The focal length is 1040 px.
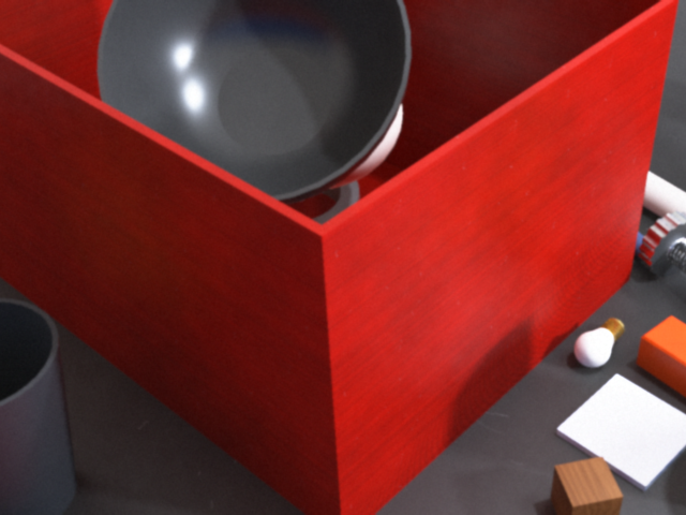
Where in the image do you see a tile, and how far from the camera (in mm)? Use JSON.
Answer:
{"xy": [630, 431], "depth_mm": 633}

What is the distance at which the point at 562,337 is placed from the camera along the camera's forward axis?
27.53 inches

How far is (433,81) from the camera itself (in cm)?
78.4

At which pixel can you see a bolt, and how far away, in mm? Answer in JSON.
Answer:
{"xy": [684, 254], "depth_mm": 720}

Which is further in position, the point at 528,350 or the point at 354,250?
the point at 528,350

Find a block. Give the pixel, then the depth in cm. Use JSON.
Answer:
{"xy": [585, 488], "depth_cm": 57.2}

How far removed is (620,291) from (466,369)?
185mm

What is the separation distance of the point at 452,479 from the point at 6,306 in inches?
10.80

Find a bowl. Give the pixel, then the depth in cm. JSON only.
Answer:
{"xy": [262, 83], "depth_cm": 70.7}

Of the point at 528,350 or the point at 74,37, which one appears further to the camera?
the point at 74,37

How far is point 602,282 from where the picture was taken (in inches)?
28.04

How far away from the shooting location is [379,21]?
0.667m

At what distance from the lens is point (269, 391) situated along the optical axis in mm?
557

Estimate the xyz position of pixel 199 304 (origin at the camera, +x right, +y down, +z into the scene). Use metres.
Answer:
(-0.077, 0.025, 0.564)

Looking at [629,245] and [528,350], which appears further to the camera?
[629,245]

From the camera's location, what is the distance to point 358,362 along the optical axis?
1.688 feet

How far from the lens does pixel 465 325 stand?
585 mm

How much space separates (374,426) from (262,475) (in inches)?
3.92

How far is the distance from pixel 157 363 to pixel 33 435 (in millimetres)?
110

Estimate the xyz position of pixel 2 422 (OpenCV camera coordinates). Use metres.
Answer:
(-0.171, 0.083, 0.532)

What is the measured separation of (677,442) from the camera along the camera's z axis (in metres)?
0.625
